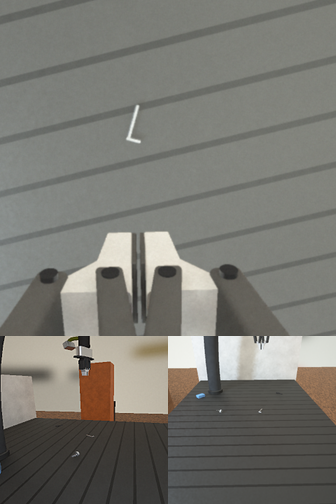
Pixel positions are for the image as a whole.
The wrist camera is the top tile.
1. So how far away from us is point [182, 98] in this picture? No need to be exact.
384 millimetres.
2. how far away is point [187, 147] from the hex key at [132, 126]
No need to be exact.
59 millimetres.
3. Roughly how far is point [72, 91] from point [182, 98] in the actual scene? No need to be exact.
106 millimetres.
4. Point [62, 202] — depth? No need to be exact.
403 millimetres.
5. What is the depth value of the hex key at [132, 126]? No need to be exact.
383 millimetres.
6. Distance of point [207, 147] from the lens? No need to be exact.
402 millimetres.
